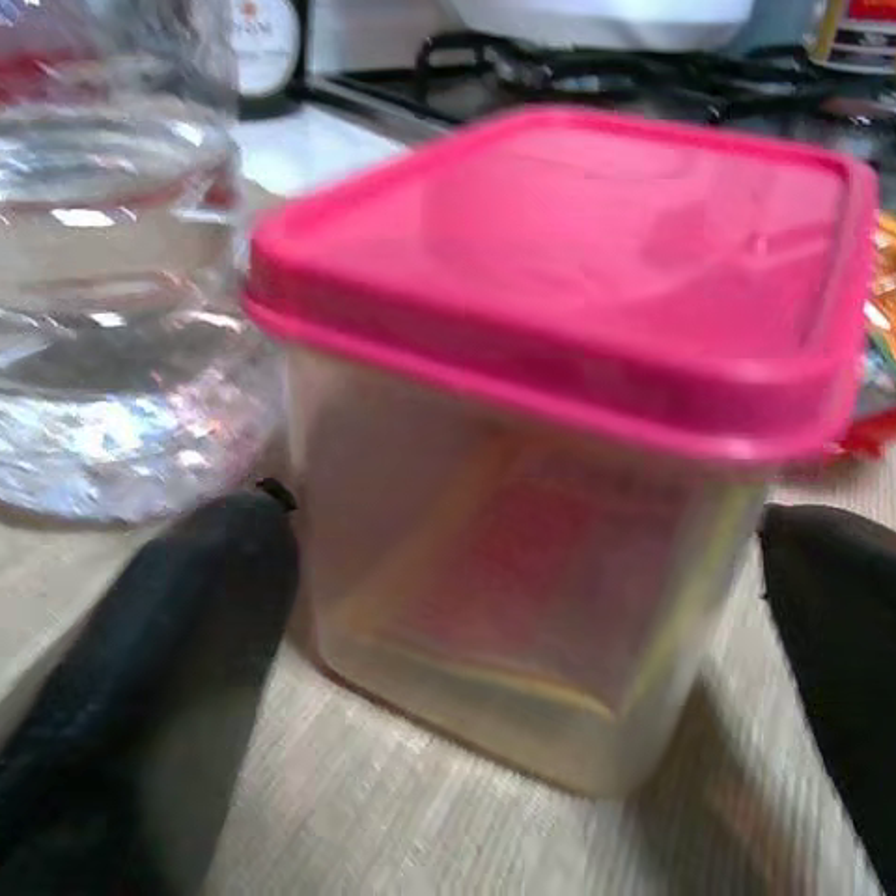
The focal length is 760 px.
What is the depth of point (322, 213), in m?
0.093
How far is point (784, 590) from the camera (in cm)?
9.3
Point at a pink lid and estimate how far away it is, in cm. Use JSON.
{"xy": [568, 420], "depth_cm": 7.1}
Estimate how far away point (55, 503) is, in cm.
13.3
